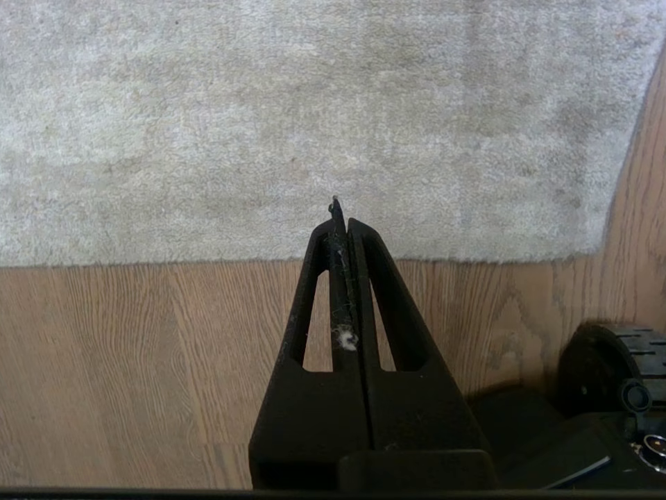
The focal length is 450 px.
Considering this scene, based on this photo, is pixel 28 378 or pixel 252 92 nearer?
pixel 252 92

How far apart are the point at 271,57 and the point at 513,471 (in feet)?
1.352

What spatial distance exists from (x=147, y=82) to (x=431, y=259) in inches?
13.21

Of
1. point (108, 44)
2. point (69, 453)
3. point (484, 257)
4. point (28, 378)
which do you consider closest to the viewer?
point (108, 44)

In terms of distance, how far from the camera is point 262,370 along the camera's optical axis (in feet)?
1.865

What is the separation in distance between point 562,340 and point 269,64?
1.529 ft

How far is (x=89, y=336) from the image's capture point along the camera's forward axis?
0.544 meters

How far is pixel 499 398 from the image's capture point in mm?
558

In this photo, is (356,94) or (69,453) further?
(69,453)

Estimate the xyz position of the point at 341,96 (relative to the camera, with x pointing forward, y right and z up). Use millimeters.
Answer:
(431, 8, 146)

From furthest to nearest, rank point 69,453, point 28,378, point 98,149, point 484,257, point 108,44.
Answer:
1. point 69,453
2. point 28,378
3. point 484,257
4. point 98,149
5. point 108,44

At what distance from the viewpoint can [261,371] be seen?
56.8 centimetres

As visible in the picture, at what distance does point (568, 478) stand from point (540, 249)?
21.9 centimetres

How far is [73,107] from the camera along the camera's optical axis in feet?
1.395

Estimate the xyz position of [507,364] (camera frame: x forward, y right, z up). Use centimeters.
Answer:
(57.9, 21.9, -14.4)

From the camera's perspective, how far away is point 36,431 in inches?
23.76

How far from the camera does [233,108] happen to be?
431 mm

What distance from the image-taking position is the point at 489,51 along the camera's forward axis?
0.422m

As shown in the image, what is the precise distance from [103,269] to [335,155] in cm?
29.6

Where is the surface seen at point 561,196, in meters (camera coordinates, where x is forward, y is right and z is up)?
(0.465, 0.228, 0.054)

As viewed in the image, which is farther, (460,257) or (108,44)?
(460,257)

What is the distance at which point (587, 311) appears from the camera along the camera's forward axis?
21.73 inches

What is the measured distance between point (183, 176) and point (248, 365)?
9.81 inches
